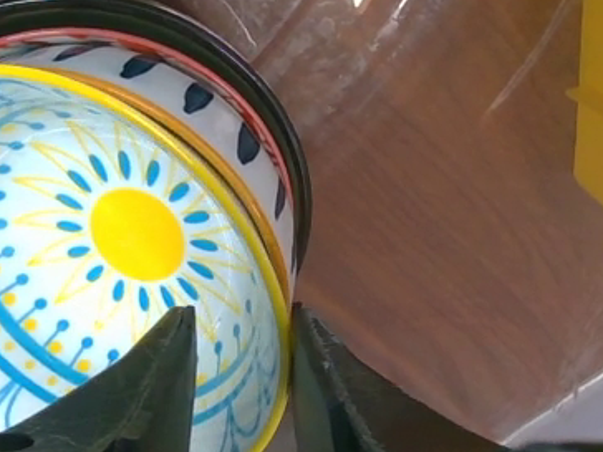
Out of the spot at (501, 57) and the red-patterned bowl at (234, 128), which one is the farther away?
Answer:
the spot at (501, 57)
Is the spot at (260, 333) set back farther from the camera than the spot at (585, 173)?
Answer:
no
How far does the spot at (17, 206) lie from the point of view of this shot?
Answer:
0.184 meters
